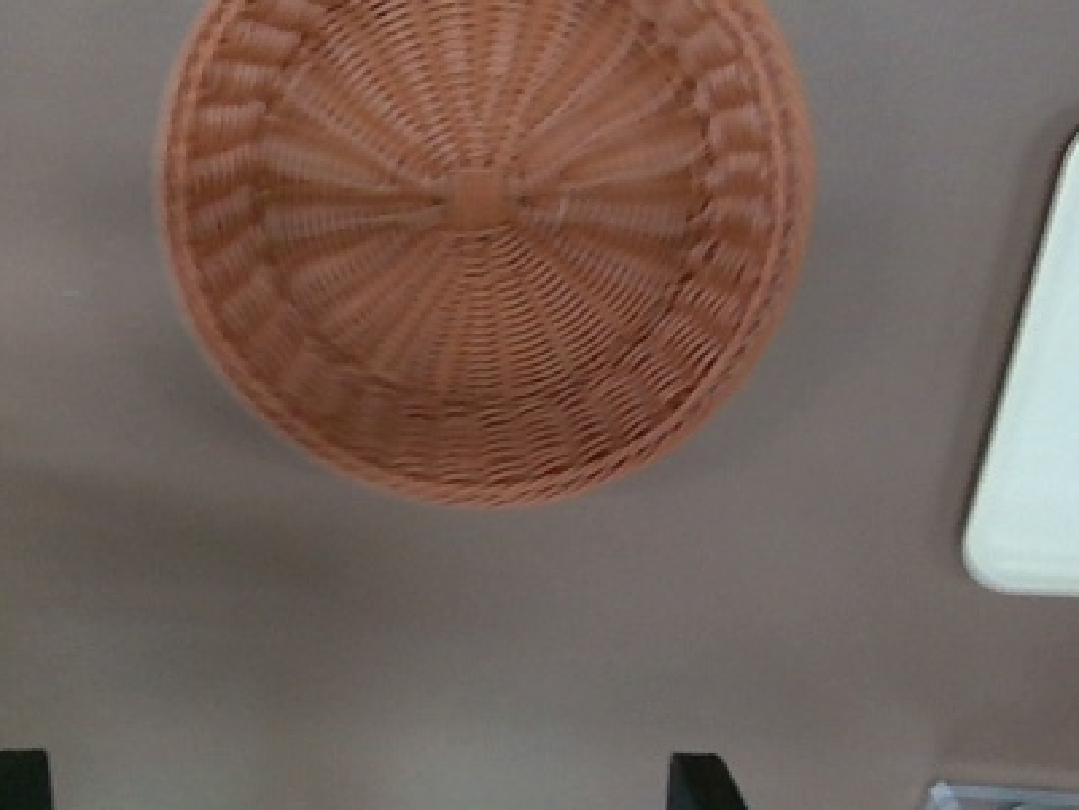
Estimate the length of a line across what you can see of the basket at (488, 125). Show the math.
True size: about 28.6 cm
Edge pixels: (162, 178), (808, 178)
Apparent size = 808 - 162 = 646 px
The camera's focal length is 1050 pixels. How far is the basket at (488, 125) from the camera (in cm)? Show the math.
Depth = focal length * true size / apparent size = 1050 * 28.6 / 646 = 46.5 cm
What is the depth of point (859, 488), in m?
0.572
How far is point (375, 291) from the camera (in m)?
0.530
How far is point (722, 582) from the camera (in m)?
0.600
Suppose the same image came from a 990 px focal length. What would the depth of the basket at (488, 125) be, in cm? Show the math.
Depth = focal length * true size / apparent size = 990 * 28.6 / 646 = 43.8 cm
